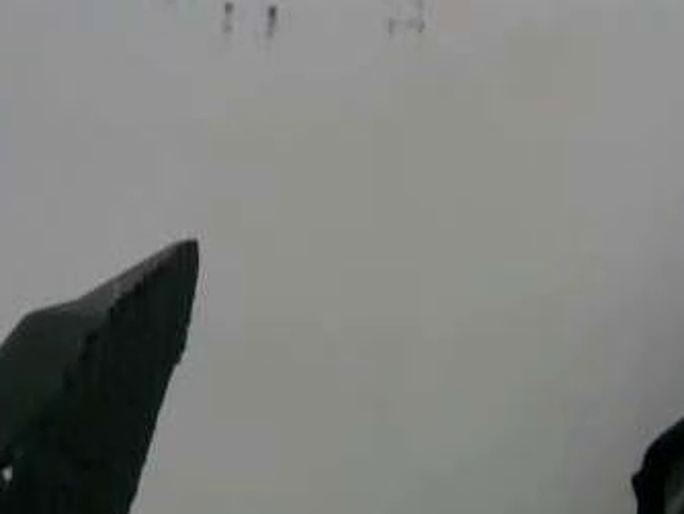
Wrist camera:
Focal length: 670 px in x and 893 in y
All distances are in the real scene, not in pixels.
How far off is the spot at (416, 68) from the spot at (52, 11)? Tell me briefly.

Around 252 millimeters, point to point.

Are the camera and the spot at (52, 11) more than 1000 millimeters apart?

Nope.

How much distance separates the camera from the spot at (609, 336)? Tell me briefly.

About 458 millimeters.

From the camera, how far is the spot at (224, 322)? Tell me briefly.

Close to 475 millimeters.

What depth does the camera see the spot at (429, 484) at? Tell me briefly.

About 471 millimeters.

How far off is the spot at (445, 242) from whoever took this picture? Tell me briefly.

Estimated at 464 millimeters.

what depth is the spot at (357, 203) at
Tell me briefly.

Somewhere near 467 millimeters.

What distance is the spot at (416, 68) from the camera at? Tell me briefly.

462 millimeters, roughly.

